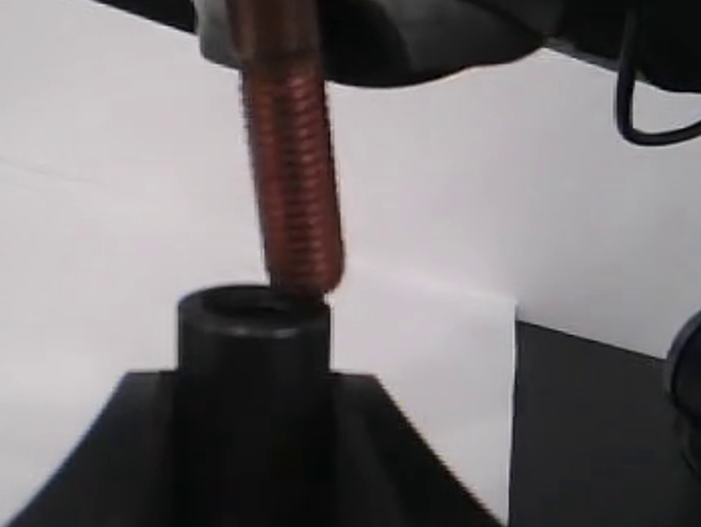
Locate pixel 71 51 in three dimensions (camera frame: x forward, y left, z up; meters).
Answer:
(0.742, 0.217, 0.165)

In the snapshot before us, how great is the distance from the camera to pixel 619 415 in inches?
26.58

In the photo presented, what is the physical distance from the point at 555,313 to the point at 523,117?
0.157 m

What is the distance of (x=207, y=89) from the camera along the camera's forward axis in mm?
740

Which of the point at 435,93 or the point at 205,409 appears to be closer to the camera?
the point at 205,409

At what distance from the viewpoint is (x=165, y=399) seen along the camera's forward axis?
10.6 centimetres

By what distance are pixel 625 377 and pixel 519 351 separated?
7.2 centimetres

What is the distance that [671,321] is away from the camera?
76.3 cm

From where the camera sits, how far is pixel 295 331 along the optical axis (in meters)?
0.102

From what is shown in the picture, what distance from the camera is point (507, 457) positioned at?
1.940ft

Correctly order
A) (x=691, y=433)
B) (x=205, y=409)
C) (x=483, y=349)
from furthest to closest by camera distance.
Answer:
(x=483, y=349) > (x=691, y=433) > (x=205, y=409)

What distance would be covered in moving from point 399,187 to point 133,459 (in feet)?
2.186

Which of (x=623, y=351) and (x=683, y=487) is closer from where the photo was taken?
(x=683, y=487)

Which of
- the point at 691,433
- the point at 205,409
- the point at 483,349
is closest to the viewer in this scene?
the point at 205,409

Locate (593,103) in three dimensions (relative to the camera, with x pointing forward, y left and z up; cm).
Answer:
(70.1, -16.7, 11.1)

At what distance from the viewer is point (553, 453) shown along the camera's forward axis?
61.5 centimetres

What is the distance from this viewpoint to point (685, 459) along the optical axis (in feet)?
1.473

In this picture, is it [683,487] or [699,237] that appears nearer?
[683,487]

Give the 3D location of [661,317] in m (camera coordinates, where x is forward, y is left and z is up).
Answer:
(0.764, -0.225, -0.038)

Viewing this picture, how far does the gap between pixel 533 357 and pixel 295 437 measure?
63.9 centimetres

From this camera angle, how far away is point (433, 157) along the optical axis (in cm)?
73.8

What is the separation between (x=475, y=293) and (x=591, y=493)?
21.7cm
